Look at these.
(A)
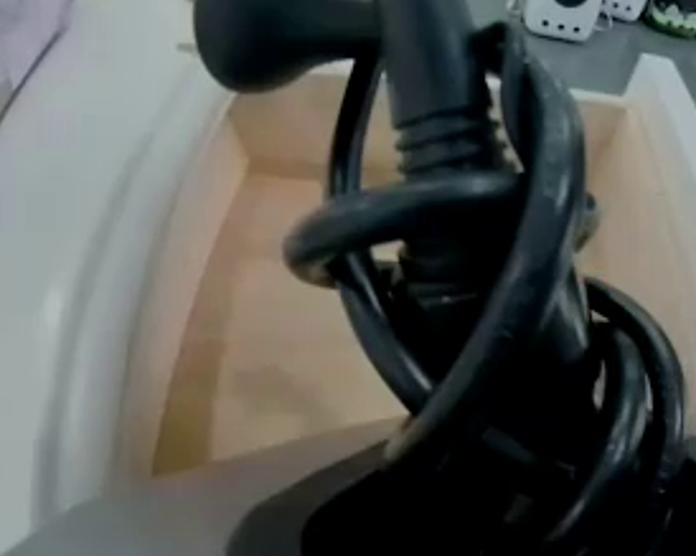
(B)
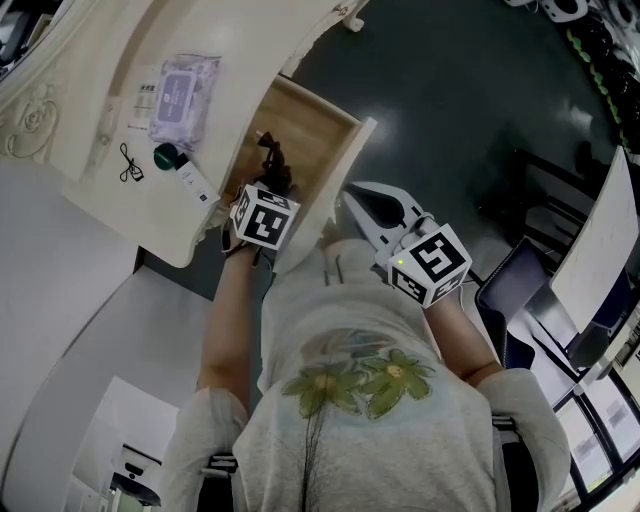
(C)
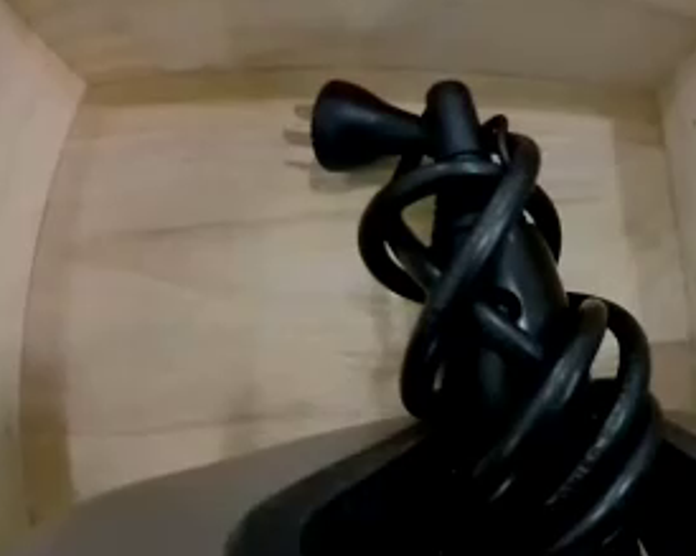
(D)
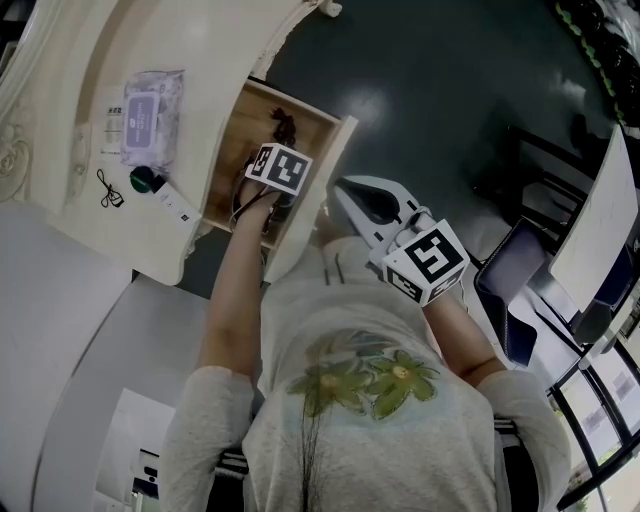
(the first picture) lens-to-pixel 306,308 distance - 23.6 centimetres
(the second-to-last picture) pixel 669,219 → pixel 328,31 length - 13.4 centimetres
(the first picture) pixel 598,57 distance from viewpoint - 127.5 centimetres
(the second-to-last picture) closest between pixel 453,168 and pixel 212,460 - Pixel 453,168
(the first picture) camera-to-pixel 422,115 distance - 7.4 centimetres
